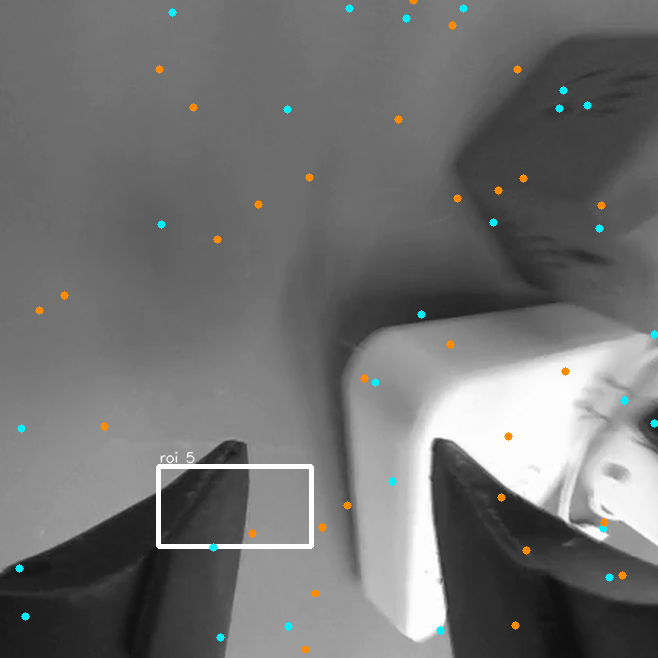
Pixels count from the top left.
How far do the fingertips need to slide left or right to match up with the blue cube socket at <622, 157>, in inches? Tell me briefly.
2.7 inches to the right to line up with the blue cube socket at <622, 157>.
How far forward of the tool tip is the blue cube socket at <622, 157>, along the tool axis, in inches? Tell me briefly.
Around 2.2 inches to go.
